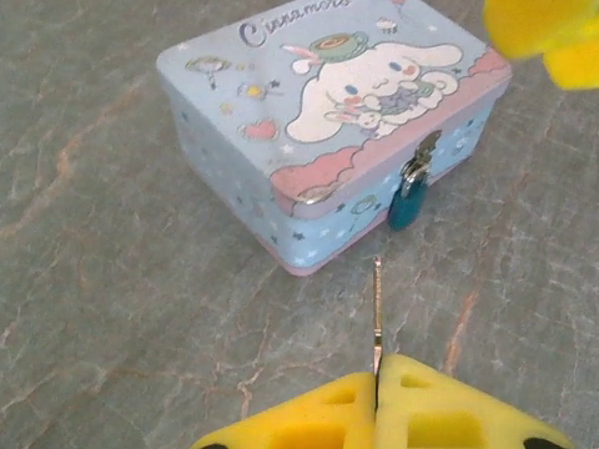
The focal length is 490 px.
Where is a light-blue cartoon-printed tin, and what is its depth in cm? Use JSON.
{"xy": [333, 102], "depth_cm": 25.6}
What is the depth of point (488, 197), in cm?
33.2
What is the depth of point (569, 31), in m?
0.104
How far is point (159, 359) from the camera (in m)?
0.239
